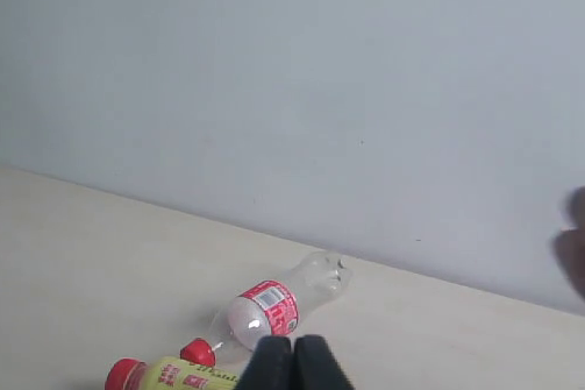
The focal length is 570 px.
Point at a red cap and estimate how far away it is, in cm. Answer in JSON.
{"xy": [199, 352], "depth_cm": 54.0}
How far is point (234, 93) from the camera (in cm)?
79.9
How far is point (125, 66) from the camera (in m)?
0.851
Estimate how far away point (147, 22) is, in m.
0.805
